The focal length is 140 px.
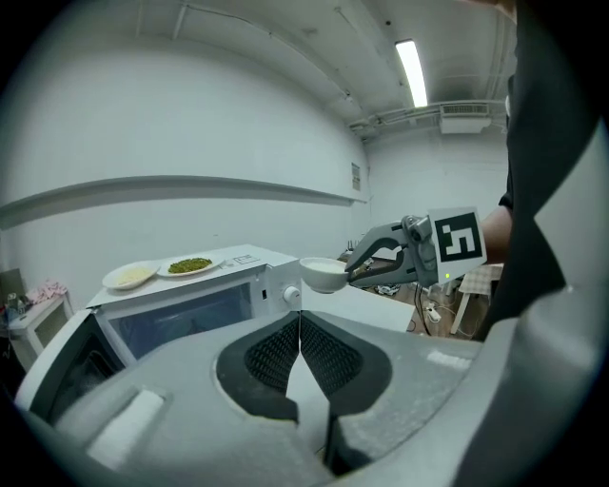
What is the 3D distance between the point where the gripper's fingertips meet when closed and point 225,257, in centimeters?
32.1

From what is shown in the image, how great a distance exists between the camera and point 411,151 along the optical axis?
238.8 centimetres

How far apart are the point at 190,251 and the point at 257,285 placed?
1.15 meters

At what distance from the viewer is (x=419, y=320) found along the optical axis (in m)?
1.31

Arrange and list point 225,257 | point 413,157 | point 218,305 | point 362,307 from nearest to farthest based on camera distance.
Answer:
point 218,305 < point 225,257 < point 362,307 < point 413,157

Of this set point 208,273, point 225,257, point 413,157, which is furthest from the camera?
point 413,157

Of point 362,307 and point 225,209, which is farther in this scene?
point 225,209

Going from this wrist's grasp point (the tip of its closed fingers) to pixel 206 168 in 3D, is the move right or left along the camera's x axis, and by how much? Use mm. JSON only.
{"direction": "left", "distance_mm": 779}

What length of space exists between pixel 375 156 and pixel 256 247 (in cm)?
380.2

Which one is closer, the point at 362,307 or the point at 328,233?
the point at 362,307

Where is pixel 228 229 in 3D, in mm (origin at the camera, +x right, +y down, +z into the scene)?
(-703, -118, 1301)

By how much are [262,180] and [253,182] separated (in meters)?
0.09

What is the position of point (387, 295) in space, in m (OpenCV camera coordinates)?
(1.238, 0.772, 1.828)

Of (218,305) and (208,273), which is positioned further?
(218,305)

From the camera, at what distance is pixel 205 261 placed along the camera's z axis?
282 mm

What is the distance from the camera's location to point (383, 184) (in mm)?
3014

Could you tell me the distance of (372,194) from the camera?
3.25m

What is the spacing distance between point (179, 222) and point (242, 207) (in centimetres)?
60.0

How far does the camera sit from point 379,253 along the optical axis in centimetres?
337.9

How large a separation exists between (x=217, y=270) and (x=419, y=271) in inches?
13.59

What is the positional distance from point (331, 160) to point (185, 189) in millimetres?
2061

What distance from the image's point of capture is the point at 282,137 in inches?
56.36

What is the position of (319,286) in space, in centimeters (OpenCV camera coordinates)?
(2.8, 7.1, 22.1)

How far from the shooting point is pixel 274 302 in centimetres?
31.9

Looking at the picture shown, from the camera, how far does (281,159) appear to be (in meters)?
1.47

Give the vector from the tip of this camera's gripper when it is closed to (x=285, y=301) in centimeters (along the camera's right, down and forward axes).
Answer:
(-4.5, 8.9, 21.4)

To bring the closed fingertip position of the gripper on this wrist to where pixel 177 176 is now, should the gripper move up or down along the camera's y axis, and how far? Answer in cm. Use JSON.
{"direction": "up", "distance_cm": 54.8}
